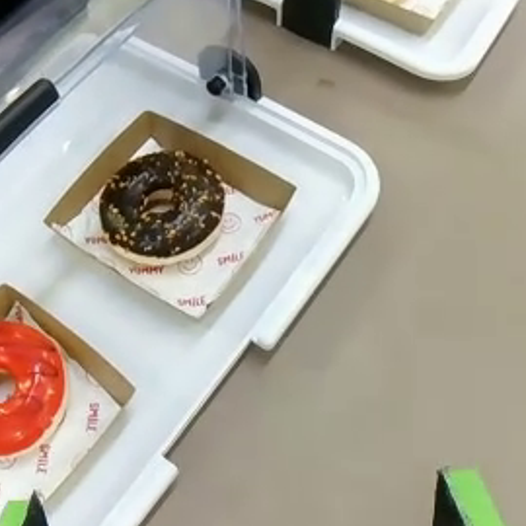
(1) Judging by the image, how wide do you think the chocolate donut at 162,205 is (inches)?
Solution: The chocolate donut at 162,205 measures 3.6 inches across.
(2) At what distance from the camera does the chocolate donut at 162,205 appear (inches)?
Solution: The chocolate donut at 162,205 is at a depth of 20.2 inches.
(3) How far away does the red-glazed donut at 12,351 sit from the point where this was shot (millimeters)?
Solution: Seen from the camera, the red-glazed donut at 12,351 lies at a depth of 450 millimeters.
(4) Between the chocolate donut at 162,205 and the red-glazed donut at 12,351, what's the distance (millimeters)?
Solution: Taking depth into account, the chocolate donut at 162,205 and the red-glazed donut at 12,351 are 153 millimeters apart.
